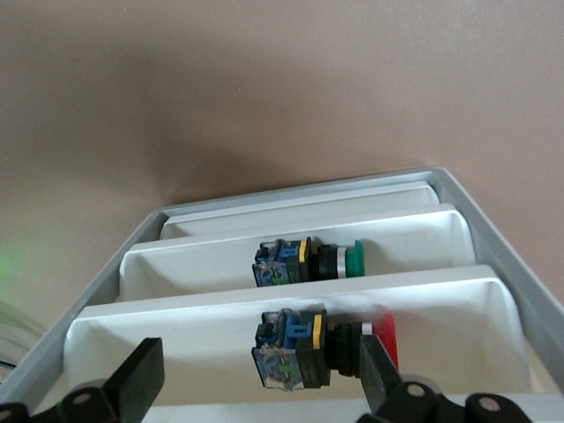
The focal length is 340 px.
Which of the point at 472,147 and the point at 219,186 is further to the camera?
the point at 219,186

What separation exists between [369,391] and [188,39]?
273mm

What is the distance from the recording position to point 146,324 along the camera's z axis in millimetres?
213

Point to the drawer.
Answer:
(299, 217)

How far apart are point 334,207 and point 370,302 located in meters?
0.123

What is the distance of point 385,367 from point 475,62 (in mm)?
242

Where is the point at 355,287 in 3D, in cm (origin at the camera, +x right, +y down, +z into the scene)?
(3.9, 4.0, 18.9)

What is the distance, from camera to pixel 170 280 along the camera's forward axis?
0.274m

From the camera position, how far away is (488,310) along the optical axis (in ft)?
0.584

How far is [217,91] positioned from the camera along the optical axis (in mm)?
288

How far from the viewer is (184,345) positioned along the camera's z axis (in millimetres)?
216

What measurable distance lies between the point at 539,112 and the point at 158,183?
13.43 inches

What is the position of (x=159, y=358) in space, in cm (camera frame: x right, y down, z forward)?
(-5.4, 6.2, 14.7)

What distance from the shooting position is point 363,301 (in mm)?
188

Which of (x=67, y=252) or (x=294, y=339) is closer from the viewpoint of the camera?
(x=294, y=339)

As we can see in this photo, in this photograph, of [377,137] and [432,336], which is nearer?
[432,336]

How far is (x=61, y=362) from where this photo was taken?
20.3cm

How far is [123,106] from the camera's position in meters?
0.304
